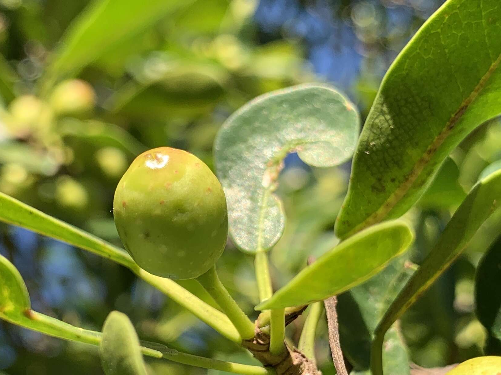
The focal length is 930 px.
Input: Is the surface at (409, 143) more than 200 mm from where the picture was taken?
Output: no
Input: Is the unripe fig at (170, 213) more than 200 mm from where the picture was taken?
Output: no
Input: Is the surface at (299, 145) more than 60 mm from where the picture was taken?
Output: yes
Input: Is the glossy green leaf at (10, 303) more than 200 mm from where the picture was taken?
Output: no
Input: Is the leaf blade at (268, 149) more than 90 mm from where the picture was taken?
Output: yes
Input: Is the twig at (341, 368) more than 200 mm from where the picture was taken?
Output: no
